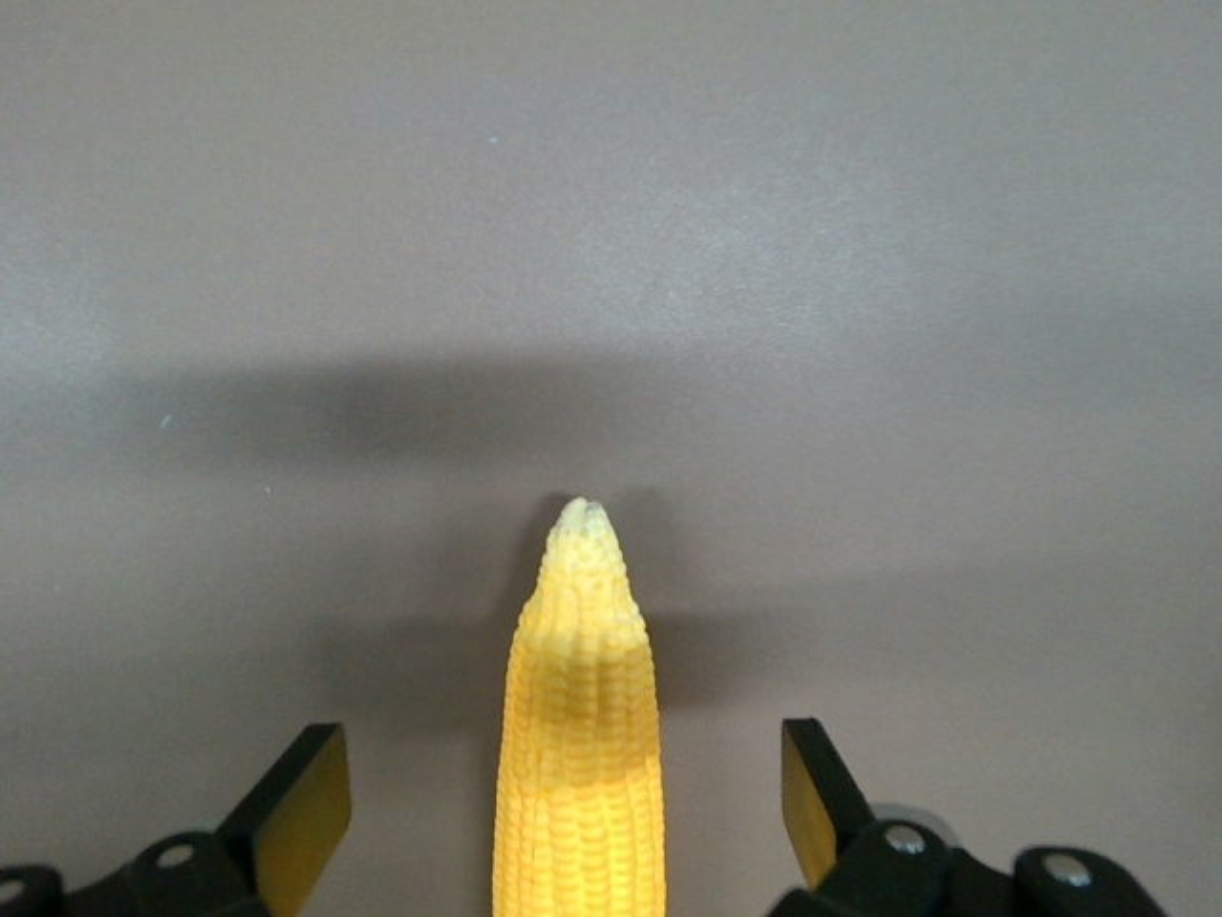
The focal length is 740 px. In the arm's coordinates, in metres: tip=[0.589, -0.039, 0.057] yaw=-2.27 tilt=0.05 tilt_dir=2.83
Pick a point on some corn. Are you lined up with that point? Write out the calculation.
Corn: pixel (579, 778)
Going straight down, the gripper lands at: (568, 703)
Offset right in the picture ≈ 0.003 m
Offset up in the picture ≈ -0.019 m
Picture right, in the arm's axes = (cos(yaw), sin(yaw)) = (cos(-2.27), sin(-2.27)) = (-0.644, -0.765)
Picture up, in the arm's axes = (-sin(yaw), cos(yaw)) = (0.765, -0.644)
Move = offset right * picture right + offset up * picture up = 0.003 * (-0.644, -0.765) + (-0.019) * (0.765, -0.644) = (-0.016, 0.010) m
New position = tip + move = (0.589, -0.039) + (-0.016, 0.010) = (0.573, -0.029) m
Length of the move = sqrt((-0.016)^2 + 0.010^2) = 0.019 m
Lined up (within 0.02 m)? 0.019 < 0.02, so yes
